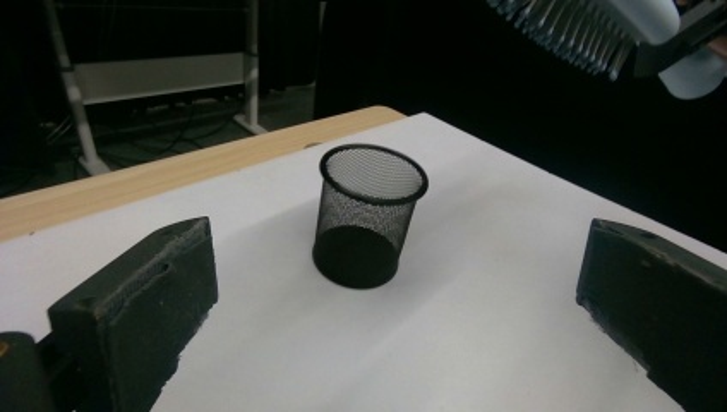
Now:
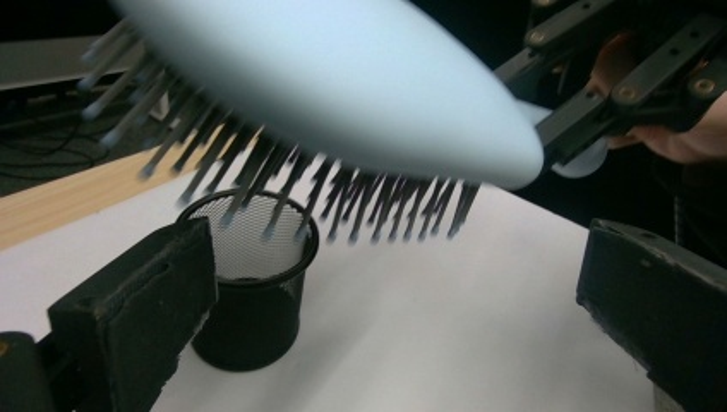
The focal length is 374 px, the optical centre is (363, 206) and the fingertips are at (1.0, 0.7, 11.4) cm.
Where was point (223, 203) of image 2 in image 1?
[346, 154]
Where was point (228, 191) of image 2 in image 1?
[352, 146]
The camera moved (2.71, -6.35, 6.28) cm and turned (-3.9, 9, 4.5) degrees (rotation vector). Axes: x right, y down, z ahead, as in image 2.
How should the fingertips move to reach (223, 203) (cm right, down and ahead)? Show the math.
Match in image 1: (346, 154)
Lens distortion: small
Without the rotation = (346, 154) rotated by (3.9, -9, -4.5) degrees = (280, 130)
Parallax in y = 130 - 203 = -73 px
Pixels from centre = 130 - 206 = -76 px
Depth = (focal length * move down - pixels from centre * move ahead) / parallax = (374 * (-6.35) - (-76) * 6.28) / (-73) = (-2374.9 - (-477.28)) / (-73) = -1897.62 / (-73) = 26.0 cm
Right of the camera = (x - centre x) * depth / focal length = (223 - 363) * 26.0 / 374 = -9.7 cm
Down from the camera = (y - centre y) * depth / focal length = (203 - 206) * 26.0 / 374 = -0.2 cm
From the fingertips = (right, down, depth) - fingertips = (-9.7, -0.2, 26.0) - (1.0, 0.7, 11.4) = (-10.7, -0.9, 14.6) cm
Would the fingertips close on that exact spot? no
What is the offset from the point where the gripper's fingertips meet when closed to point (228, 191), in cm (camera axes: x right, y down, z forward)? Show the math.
Match in image 1: (352, 146)
Lens distortion: small
Without the rotation = (352, 146) rotated by (3.9, -9, -4.5) degrees = (286, 122)
Parallax in y = 122 - 191 = -69 px
Pixels from centre = 122 - 206 = -84 px
Depth = (focal length * move down - pixels from centre * move ahead) / parallax = (374 * (-6.35) - (-84) * 6.28) / (-69) = (-2374.9 - (-527.52)) / (-69) = -1847.38 / (-69) = 26.8 cm
Right of the camera = (x - centre x) * depth / focal length = (228 - 363) * 26.8 / 374 = -9.7 cm
Down from the camera = (y - centre y) * depth / focal length = (191 - 206) * 26.8 / 374 = -1.1 cm
From the fingertips = (right, down, depth) - fingertips = (-9.7, -1.1, 26.8) - (1.0, 0.7, 11.4) = (-10.7, -1.8, 15.4) cm
Would the fingertips close on that exact spot? no
